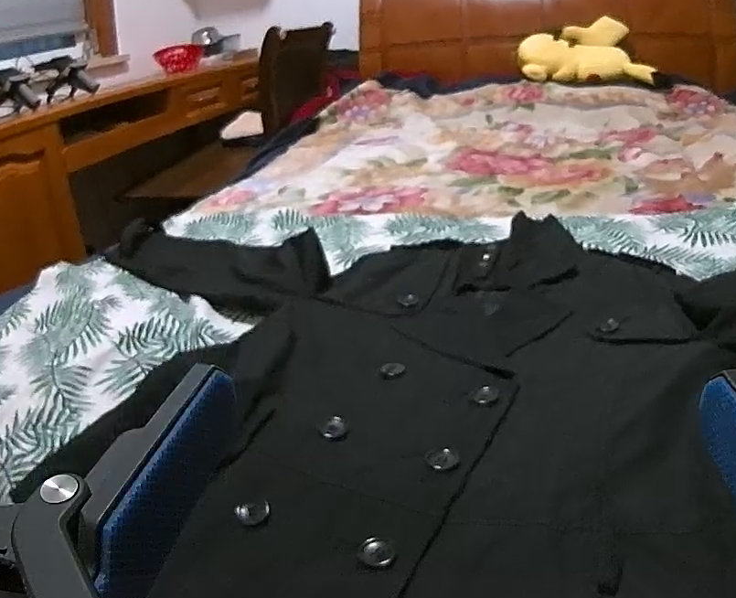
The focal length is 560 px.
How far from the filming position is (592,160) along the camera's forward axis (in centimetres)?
111.1

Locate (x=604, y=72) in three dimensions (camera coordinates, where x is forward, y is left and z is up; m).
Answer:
(1.620, -0.769, 0.736)

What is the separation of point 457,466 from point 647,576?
154mm

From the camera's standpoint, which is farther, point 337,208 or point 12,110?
point 12,110

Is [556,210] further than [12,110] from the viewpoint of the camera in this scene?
No

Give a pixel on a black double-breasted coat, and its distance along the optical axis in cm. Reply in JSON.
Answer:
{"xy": [484, 472], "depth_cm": 37.1}

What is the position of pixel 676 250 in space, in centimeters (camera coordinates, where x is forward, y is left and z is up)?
(65.9, -40.2, 5.5)

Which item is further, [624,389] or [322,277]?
[322,277]

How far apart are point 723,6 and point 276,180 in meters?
1.723

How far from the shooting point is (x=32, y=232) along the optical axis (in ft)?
4.108

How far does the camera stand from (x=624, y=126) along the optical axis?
1373 mm

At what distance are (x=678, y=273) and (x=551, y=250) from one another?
0.163 metres

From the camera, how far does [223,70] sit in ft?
6.529

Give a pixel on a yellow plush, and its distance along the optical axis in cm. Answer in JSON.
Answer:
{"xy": [575, 56], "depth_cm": 165.8}

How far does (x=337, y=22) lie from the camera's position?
2158mm

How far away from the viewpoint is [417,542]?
12.65 inches

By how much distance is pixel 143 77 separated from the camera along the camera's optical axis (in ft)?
6.272

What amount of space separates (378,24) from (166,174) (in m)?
1.010

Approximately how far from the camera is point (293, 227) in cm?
93.7
